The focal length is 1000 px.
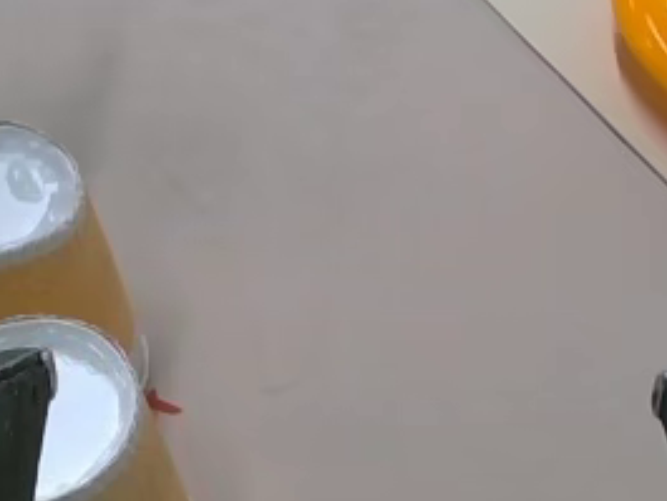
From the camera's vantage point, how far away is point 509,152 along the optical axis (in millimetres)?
413

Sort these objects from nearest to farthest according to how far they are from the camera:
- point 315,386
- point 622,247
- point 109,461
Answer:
point 109,461 < point 315,386 < point 622,247

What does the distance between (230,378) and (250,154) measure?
0.109m

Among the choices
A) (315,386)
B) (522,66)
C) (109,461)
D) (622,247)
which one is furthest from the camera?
(522,66)

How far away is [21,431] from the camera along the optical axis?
91mm

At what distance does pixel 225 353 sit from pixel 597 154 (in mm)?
180

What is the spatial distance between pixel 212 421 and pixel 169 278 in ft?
0.205

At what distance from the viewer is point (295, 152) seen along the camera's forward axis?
0.405 m

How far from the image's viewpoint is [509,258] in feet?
1.229

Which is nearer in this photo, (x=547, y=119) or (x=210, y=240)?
(x=210, y=240)

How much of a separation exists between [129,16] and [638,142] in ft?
0.757

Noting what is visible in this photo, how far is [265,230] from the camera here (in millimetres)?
375

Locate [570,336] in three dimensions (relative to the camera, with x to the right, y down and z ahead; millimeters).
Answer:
(83, 31, 351)

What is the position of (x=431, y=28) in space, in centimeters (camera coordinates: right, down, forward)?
(4.5, -10.0, 46.7)

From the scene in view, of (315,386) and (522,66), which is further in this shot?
(522,66)

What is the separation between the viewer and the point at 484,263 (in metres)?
0.372

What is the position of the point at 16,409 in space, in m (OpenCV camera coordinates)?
(-0.029, 0.015, 0.090)

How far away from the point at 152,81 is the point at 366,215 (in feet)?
0.384

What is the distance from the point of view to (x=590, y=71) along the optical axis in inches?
17.69

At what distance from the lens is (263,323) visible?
346mm

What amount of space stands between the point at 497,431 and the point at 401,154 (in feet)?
0.433

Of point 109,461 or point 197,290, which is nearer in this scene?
point 109,461

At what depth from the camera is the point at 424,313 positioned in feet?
1.161
